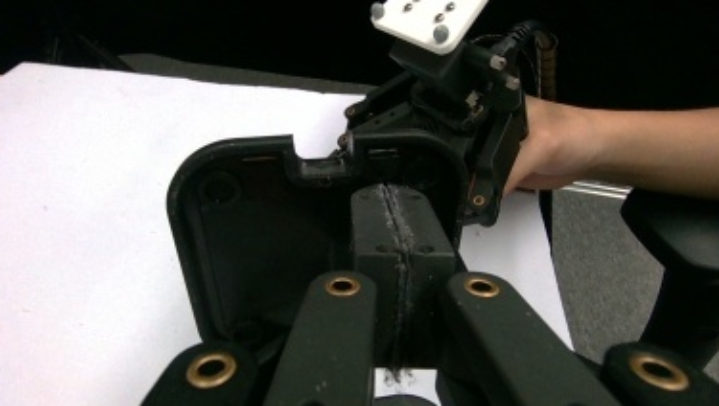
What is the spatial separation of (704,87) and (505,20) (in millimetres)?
539

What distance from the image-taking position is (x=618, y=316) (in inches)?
37.31

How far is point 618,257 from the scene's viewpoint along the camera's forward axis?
1.059 m

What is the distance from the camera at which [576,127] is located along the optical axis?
0.802 feet

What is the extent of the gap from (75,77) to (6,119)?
2.97 inches

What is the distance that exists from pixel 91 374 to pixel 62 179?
0.165 meters

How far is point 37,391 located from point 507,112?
10.60 inches

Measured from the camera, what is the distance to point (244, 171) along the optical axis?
0.257 ft

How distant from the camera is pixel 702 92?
1073mm

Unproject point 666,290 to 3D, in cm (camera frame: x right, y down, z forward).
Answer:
(26.5, 7.6, 36.6)

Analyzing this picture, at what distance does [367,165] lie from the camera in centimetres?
9.5

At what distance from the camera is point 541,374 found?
0.055 m

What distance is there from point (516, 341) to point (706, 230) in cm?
30.7

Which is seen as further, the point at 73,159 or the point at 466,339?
the point at 73,159

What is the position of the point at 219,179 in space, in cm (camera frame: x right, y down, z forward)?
(-2.6, -0.5, 7.7)

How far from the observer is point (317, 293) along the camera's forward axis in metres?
0.071

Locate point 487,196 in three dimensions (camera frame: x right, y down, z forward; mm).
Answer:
(60, -3, 196)

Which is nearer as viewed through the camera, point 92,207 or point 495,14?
point 92,207

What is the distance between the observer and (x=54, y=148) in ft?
1.068

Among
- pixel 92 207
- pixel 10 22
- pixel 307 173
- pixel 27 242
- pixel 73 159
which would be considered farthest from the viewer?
pixel 10 22

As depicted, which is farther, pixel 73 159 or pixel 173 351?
pixel 73 159

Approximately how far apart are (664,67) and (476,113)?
44.44 inches

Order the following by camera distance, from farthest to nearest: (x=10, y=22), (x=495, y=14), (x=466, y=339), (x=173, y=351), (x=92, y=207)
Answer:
(x=10, y=22)
(x=495, y=14)
(x=92, y=207)
(x=173, y=351)
(x=466, y=339)
